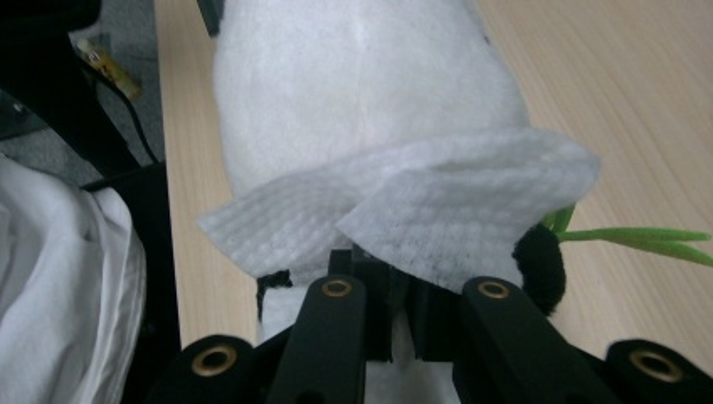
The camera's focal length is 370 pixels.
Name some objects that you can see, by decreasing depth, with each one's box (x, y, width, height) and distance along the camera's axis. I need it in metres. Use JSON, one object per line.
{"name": "black chair", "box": [0, 0, 140, 177], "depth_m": 0.374}
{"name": "white cloth", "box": [0, 157, 145, 247], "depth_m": 0.297}

